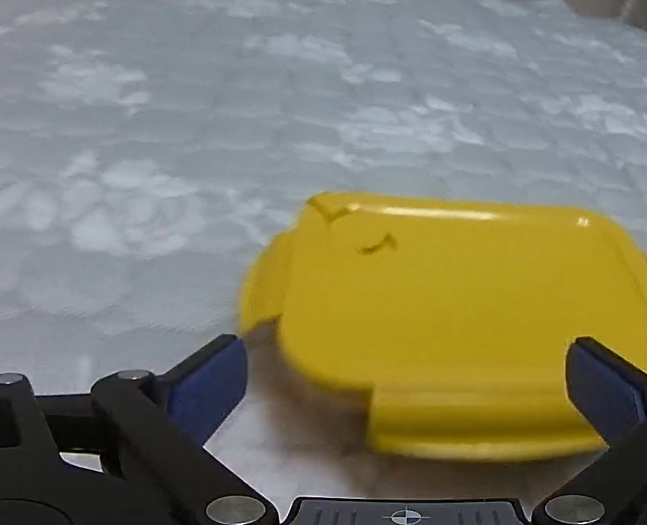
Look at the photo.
Question: what depth is the surface at (9, 237) at
Roughly is fine. Tell me briefly.
Answer: Close to 14 inches.

Question: what depth is the surface at (149, 449) at
Roughly is fine. Tell me briefly.
Answer: Close to 3 inches.

Question: what depth is the surface at (495, 154) at
Roughly is fine. Tell me briefly.
Answer: Close to 21 inches.

Question: what depth is the surface at (333, 376) at
Roughly is fine. Tell me briefly.
Answer: Close to 9 inches.

Question: what depth is the surface at (198, 55) at
Roughly is fine. Tell me briefly.
Answer: Close to 26 inches.

Question: what depth is the surface at (324, 285) at
Roughly is fine. Tell me briefly.
Answer: Close to 11 inches.

Question: From where this photo was taken, how far away is the surface at (165, 206)? Roughly is fine. Answer in a sentence.
Answer: It's about 16 inches away.

